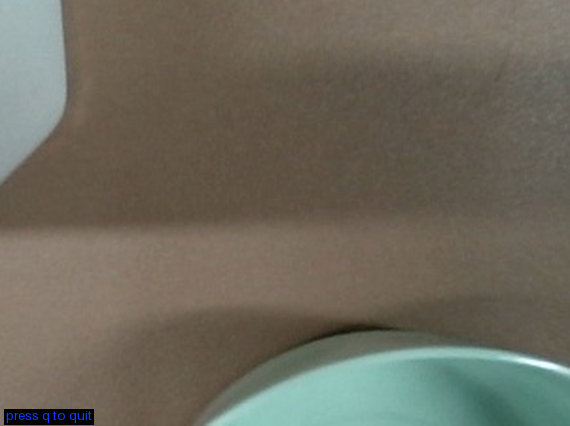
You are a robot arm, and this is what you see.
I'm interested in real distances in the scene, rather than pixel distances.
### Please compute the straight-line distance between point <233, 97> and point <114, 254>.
Roughly 4 cm in a straight line.

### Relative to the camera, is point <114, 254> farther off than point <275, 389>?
Yes

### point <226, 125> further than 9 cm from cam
Yes

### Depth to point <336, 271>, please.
I'd say 16 cm.

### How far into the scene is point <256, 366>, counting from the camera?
That's 16 cm.

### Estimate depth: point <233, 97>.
About 15 cm.

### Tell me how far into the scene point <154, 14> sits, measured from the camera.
Depth: 15 cm.

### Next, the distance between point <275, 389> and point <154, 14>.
About 8 cm.

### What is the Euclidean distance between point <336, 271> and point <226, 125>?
That's roughly 4 cm.

